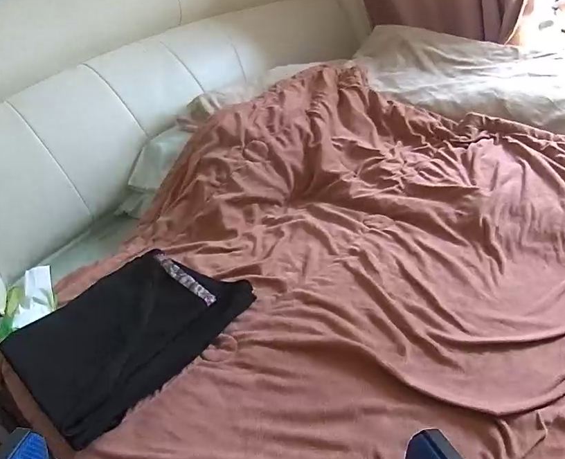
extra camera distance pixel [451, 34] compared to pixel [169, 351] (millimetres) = 869
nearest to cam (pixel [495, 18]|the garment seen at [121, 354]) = garment seen at [121, 354]
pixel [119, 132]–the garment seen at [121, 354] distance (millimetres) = 670
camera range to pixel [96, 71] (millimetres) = 1038
